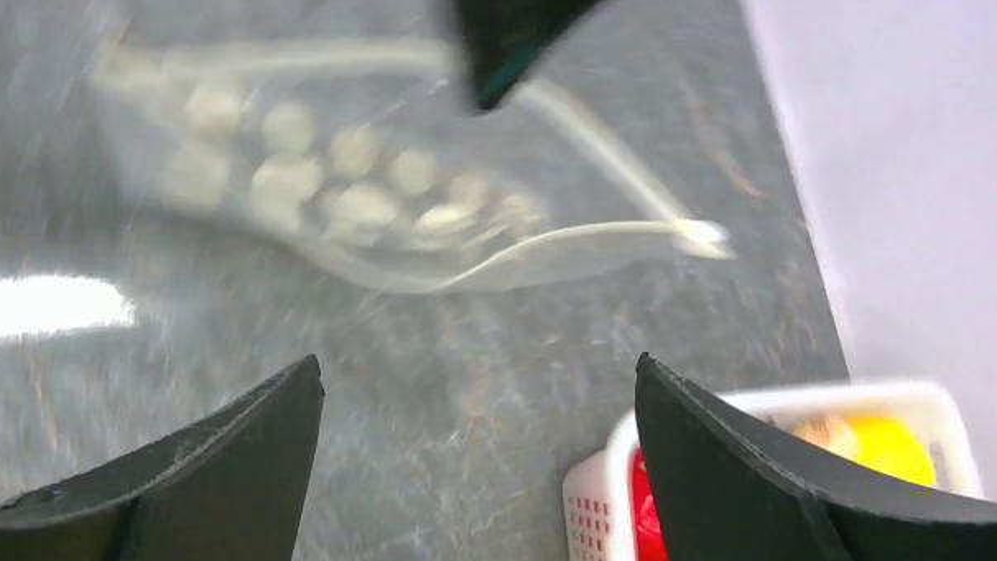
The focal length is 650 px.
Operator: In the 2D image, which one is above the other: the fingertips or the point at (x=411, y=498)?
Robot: In the 2D image, the fingertips are above the point at (x=411, y=498).
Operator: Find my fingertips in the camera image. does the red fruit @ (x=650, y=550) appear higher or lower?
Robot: The red fruit @ (x=650, y=550) is lower in the camera image.
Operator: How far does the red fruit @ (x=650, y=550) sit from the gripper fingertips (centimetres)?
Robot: 26.7cm away.
